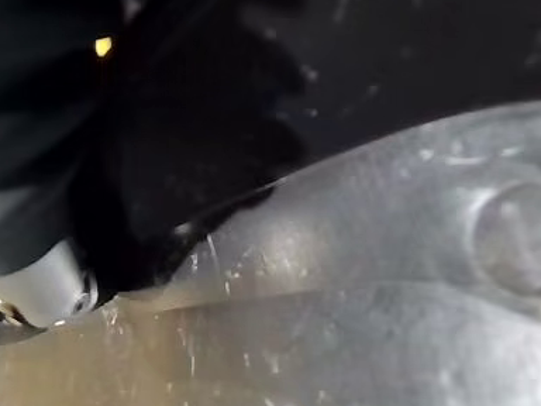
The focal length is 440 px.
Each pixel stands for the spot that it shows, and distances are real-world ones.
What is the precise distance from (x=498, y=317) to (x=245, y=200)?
4.7cm

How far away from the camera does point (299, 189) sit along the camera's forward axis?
8.6cm

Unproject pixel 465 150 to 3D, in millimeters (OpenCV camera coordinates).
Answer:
(30, -8, 75)

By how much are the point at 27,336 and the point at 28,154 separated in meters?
0.094

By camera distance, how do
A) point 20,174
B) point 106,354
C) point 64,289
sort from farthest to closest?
point 106,354 > point 64,289 > point 20,174

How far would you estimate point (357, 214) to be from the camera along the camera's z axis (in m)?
0.081

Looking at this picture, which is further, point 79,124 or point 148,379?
point 148,379

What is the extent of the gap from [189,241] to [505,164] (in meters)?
0.058

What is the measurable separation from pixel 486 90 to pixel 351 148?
0.020 m

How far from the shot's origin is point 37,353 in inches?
4.98

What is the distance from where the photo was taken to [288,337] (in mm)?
83

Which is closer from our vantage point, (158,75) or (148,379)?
(158,75)

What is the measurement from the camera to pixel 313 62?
0.235 ft

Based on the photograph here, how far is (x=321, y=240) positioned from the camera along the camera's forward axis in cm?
8.3

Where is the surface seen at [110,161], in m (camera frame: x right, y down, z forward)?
(-0.031, -0.008, 0.084)

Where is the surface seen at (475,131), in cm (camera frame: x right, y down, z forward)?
(3.1, -1.1, 7.5)

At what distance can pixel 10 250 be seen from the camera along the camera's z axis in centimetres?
7.2

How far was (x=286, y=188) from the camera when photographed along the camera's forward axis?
0.286 feet

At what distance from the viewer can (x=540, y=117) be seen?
71 mm

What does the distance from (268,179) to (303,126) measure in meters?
0.012

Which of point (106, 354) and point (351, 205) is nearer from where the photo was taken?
point (351, 205)

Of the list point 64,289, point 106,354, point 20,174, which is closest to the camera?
point 20,174
